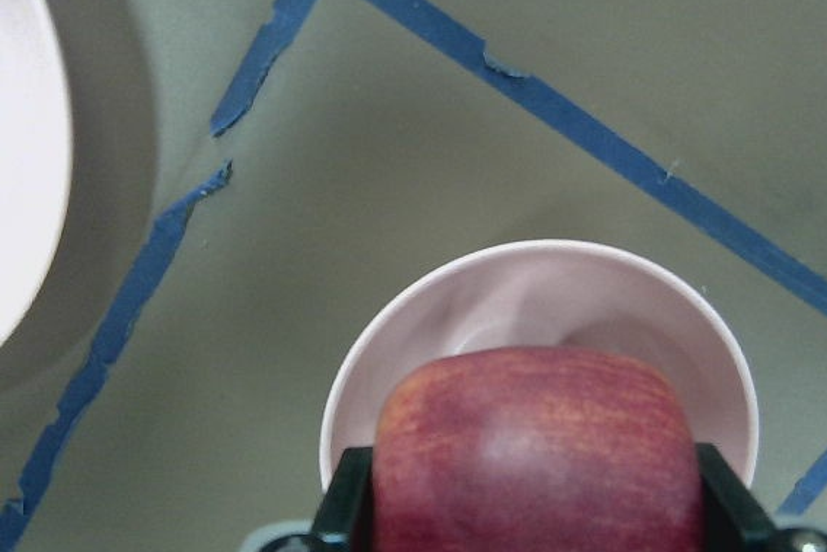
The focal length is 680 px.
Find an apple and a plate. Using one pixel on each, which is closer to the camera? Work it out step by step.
Apple: at (539, 488), depth ≈ 12.5 cm
Plate: at (34, 86), depth ≈ 18.8 cm
Depths: 12.5 < 18.8
Answer: apple
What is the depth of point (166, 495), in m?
0.240
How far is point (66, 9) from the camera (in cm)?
19.6
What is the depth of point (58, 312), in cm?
21.9
